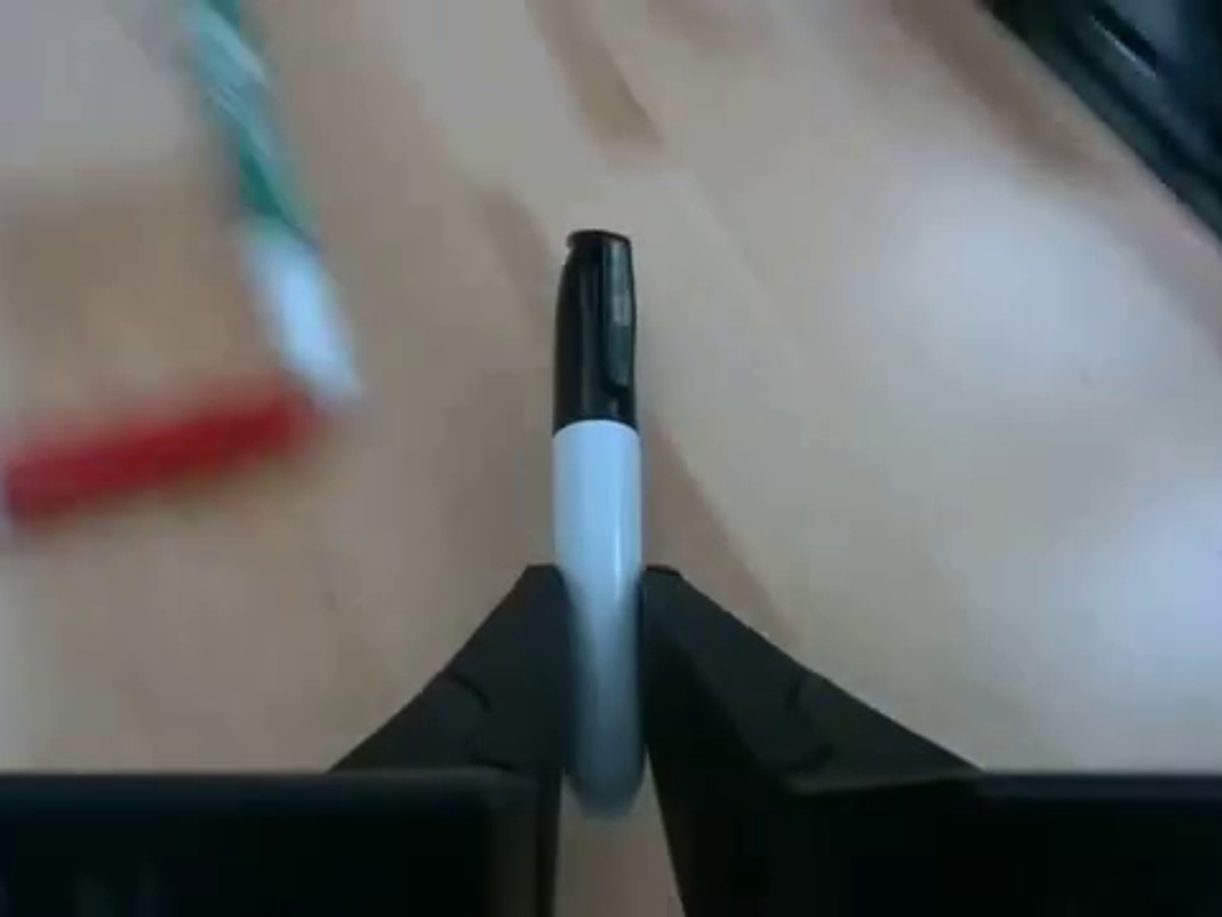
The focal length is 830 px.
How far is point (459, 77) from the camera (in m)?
0.18
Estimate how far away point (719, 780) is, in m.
0.07
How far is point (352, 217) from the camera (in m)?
0.16
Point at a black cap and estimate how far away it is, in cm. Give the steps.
Location: (594, 357)
Endpoints: (556, 331), (635, 331)
Size in pixels = 635 − 556 = 79 px
Actual size ≈ 1.2 cm
Distance from the camera = focal length × actual size ÷ size in pixels = 830 × 1.2 ÷ 79 = 12.6 cm
